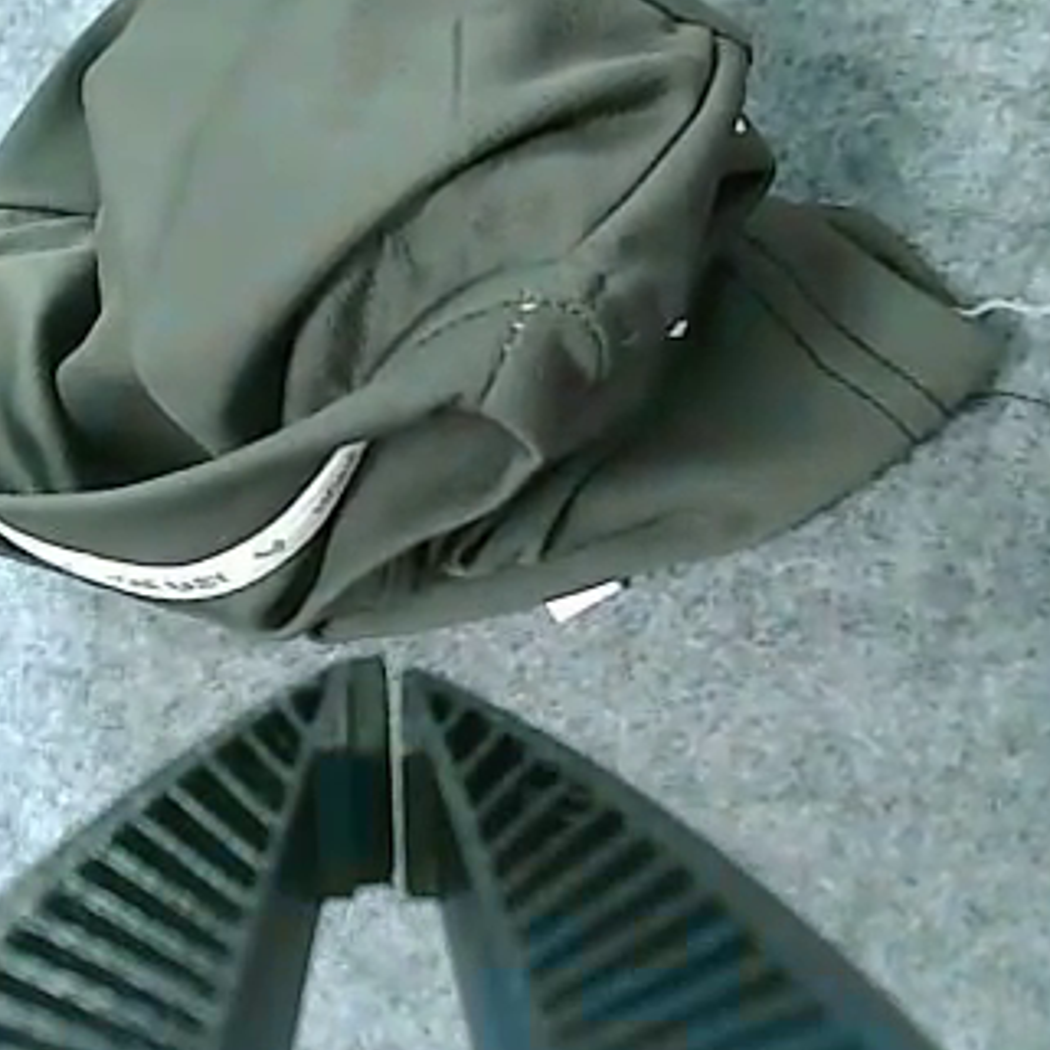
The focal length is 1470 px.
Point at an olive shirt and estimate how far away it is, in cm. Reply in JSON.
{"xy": [384, 217], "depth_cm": 19.8}
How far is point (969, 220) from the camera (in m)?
0.243
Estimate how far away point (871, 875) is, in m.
0.226
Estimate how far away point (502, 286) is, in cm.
19.0
